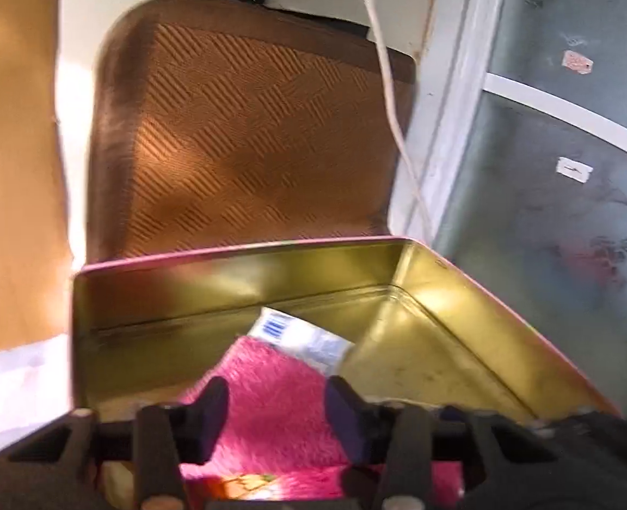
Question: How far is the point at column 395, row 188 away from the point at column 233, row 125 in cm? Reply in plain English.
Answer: Roughly 27.3 centimeters.

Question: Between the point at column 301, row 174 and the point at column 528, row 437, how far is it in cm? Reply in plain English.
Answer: Roughly 35.3 centimeters.

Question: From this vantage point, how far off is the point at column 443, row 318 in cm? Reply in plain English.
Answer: That's 36.5 centimeters.

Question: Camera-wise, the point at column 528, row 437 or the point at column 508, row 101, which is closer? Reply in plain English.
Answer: The point at column 528, row 437 is in front.

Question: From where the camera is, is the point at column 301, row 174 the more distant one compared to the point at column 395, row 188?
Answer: No.

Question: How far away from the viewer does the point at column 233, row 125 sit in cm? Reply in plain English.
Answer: 32.7 centimeters.

